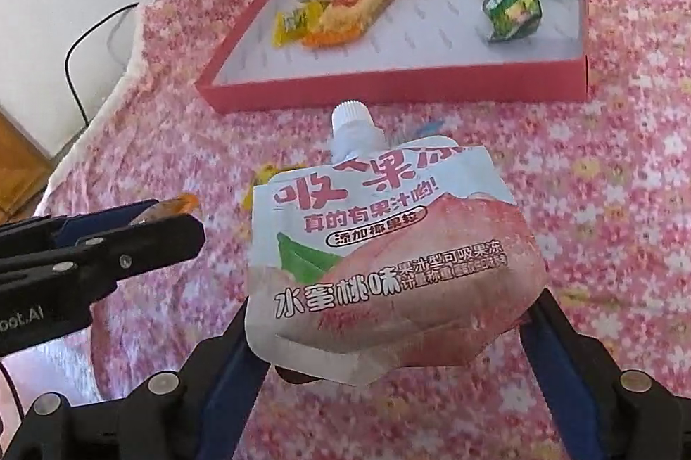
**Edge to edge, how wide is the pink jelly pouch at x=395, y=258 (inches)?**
2.6 inches

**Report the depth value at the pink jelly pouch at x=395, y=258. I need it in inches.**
3.6 inches

